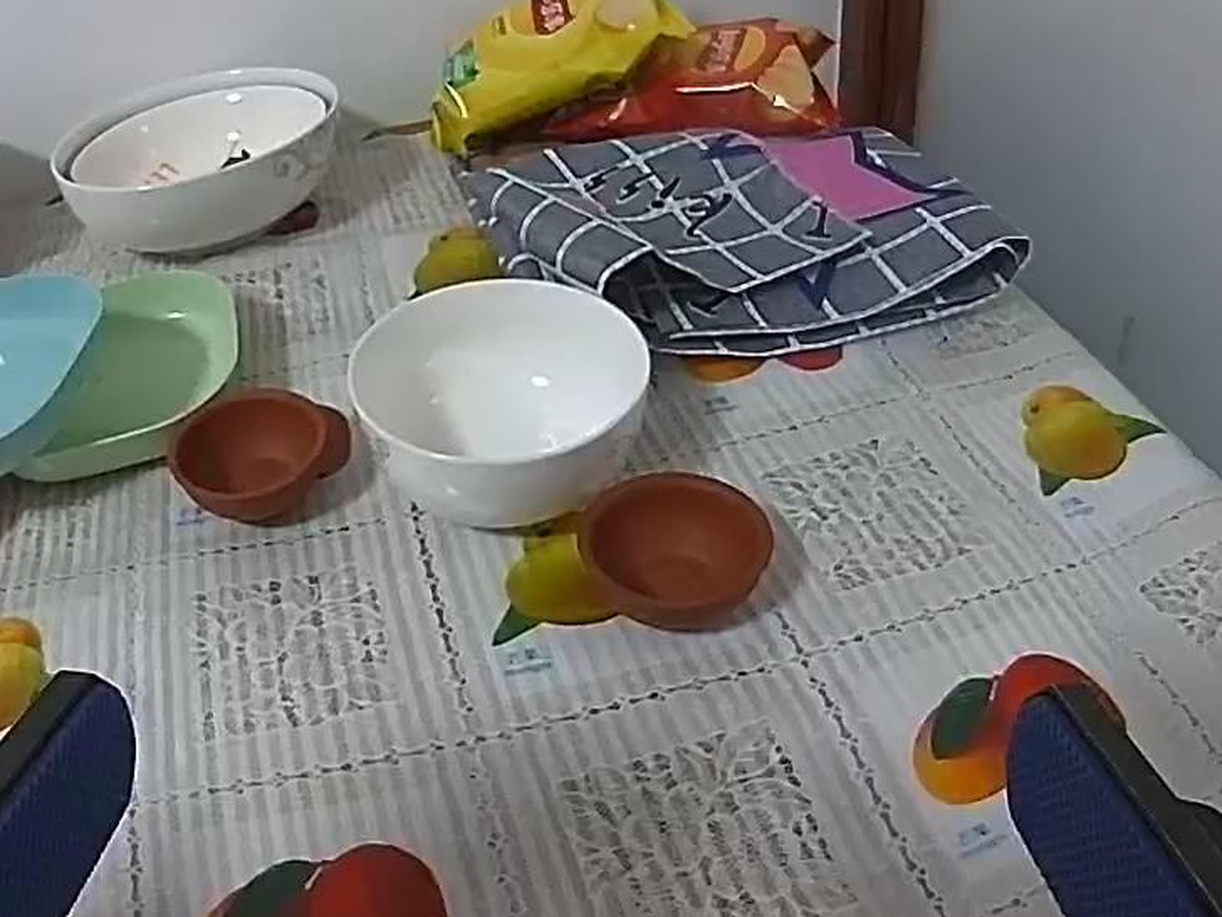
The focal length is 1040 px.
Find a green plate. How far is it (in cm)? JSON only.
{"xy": [163, 356], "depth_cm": 52.9}
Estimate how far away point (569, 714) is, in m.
0.35
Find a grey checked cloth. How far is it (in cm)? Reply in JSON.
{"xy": [732, 242], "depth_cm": 54.9}
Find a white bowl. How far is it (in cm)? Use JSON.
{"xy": [499, 393], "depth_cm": 46.2}
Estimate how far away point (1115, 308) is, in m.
0.64
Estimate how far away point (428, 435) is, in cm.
44.6
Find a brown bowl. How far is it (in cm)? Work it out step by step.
Position in the image: (677, 553)
Opposite edges: (579, 551), (771, 551)
Size in pixels = 771 - 579 = 192 px
Actual size ≈ 7.1 cm
Distance from the camera = focal length * actual size / size in pixels = 1040 * 7.1 / 192 = 38.5 cm
